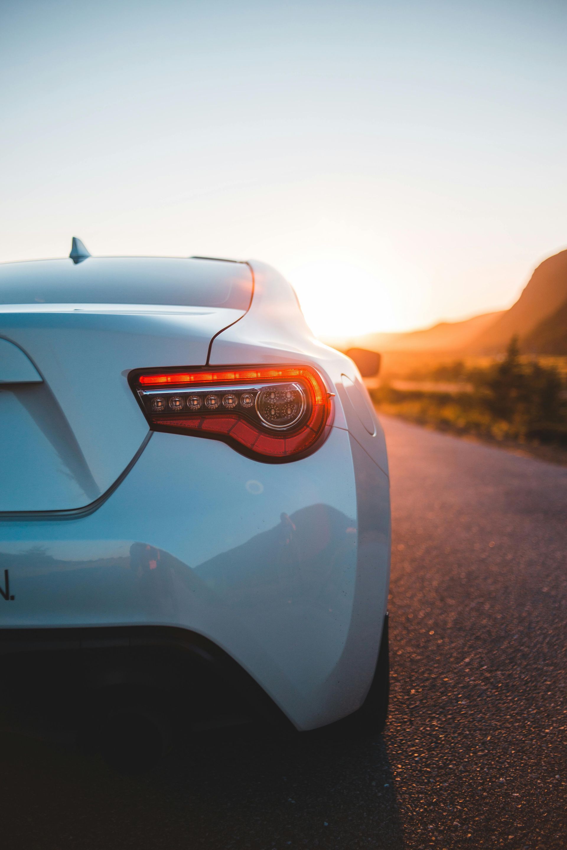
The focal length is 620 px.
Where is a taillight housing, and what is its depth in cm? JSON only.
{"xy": [241, 406], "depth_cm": 121.5}
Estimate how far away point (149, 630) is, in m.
1.164
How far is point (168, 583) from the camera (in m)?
1.146
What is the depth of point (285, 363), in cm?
126.3
